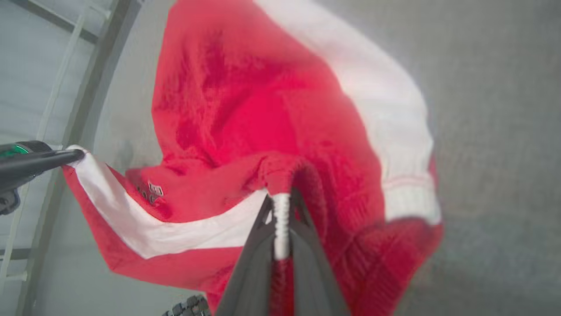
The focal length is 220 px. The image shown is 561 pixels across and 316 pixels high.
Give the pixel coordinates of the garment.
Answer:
(263, 110)

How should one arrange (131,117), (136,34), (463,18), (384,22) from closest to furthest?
(463,18) < (384,22) < (131,117) < (136,34)

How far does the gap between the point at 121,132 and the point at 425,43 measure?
1.309 feet

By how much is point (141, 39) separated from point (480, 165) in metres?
0.51

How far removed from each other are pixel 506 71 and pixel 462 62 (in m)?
0.02

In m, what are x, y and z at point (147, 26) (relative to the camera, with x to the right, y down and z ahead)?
(-0.248, -0.245, 0.398)

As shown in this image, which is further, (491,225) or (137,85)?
(137,85)

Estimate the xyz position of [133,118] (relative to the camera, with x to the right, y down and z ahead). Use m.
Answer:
(-0.216, -0.057, 0.318)

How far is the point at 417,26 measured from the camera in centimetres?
12.0

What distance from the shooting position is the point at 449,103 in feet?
0.34

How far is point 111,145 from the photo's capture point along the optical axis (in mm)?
353

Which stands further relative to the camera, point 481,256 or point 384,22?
point 384,22

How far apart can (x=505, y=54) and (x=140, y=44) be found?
493 mm

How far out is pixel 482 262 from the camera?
0.286ft

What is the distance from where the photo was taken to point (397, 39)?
0.408 ft

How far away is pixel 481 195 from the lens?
3.58 inches

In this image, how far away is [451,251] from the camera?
94mm

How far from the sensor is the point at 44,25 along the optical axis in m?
1.19
